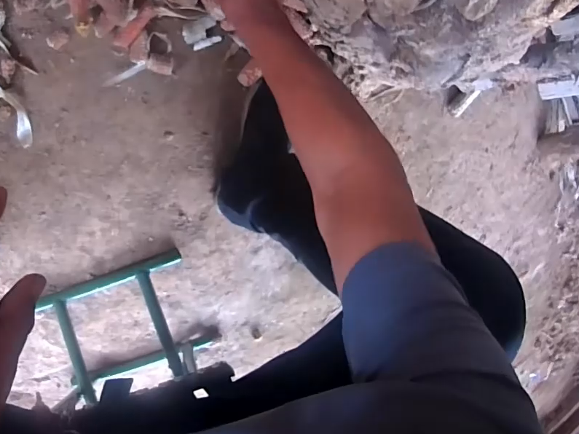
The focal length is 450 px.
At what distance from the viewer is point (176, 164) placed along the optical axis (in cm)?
69.7

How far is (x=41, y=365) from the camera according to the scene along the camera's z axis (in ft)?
2.517

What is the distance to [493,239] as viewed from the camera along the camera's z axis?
47.38 inches

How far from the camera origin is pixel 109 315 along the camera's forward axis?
76.3 centimetres

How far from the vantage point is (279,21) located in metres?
0.480

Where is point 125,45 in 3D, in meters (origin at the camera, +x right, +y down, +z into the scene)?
(-0.223, -0.239, 0.559)

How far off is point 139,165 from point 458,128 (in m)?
0.686

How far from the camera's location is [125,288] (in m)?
0.760

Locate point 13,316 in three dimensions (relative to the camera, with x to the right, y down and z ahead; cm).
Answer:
(-14.9, 6.2, 21.2)

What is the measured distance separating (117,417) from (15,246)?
1.162 ft

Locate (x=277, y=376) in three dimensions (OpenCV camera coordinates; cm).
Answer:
(-0.5, 19.8, 53.6)

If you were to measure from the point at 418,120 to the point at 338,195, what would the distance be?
58.2 cm

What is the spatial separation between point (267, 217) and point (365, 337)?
361 mm

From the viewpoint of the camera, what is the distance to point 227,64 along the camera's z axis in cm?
64.5

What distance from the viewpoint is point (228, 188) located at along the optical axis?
2.221 feet

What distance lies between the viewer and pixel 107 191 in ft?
2.175

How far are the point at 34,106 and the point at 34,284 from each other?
0.437 m
